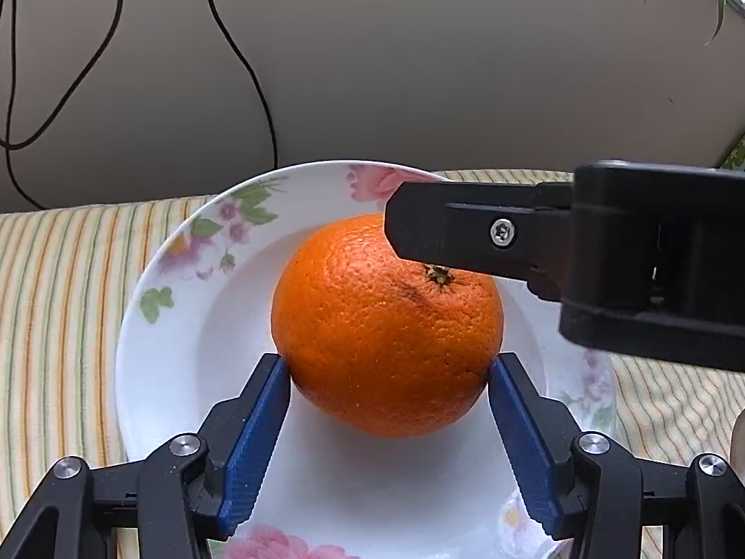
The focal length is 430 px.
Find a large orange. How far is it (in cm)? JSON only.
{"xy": [391, 343], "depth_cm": 10.6}
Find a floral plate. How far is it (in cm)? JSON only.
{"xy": [364, 530], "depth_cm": 11.5}
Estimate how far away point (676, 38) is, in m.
0.365
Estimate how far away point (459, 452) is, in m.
0.144
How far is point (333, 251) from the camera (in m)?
0.121
